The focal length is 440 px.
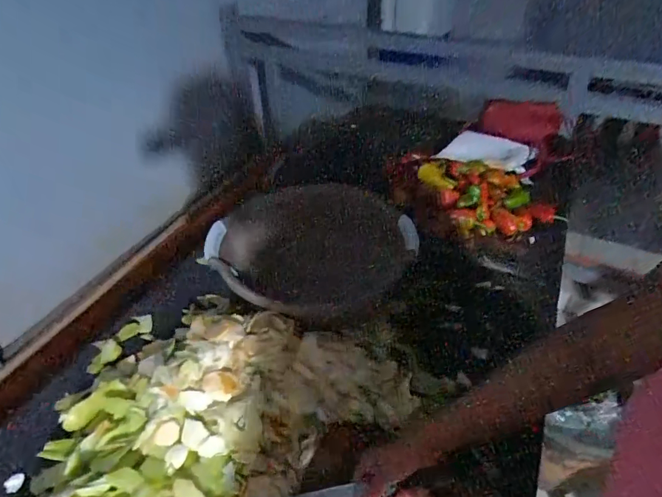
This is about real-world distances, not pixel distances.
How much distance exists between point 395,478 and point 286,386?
7.76 inches

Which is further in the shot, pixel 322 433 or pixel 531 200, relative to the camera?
pixel 531 200

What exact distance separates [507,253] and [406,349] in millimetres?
372

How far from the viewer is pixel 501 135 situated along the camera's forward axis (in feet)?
3.949

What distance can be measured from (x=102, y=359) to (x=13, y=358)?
80.3 cm

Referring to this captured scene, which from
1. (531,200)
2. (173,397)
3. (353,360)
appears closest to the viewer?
(173,397)

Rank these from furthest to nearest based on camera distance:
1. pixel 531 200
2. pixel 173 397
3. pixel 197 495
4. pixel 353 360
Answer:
pixel 531 200
pixel 353 360
pixel 173 397
pixel 197 495

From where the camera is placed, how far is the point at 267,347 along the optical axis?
68.2 centimetres

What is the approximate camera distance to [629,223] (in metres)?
1.035

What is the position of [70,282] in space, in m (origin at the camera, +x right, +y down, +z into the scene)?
(-0.752, 0.097, 1.275)

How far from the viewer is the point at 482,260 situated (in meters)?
0.968

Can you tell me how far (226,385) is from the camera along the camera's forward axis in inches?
25.38

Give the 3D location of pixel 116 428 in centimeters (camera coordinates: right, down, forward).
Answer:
(-29.6, 24.8, 61.0)

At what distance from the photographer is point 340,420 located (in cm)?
65.9

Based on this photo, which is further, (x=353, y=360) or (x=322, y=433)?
(x=353, y=360)

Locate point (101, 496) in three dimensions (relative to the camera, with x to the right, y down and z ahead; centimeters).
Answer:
(-27.3, 29.4, 52.4)

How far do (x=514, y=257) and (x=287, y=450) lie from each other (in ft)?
2.119

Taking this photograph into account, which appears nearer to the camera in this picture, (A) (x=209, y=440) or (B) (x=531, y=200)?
(A) (x=209, y=440)

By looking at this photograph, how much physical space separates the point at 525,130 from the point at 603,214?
30.3 cm

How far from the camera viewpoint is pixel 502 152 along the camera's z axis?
1.259 metres

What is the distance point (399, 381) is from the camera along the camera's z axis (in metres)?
0.705

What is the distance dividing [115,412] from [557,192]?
3.535 feet

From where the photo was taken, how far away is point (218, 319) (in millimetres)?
724
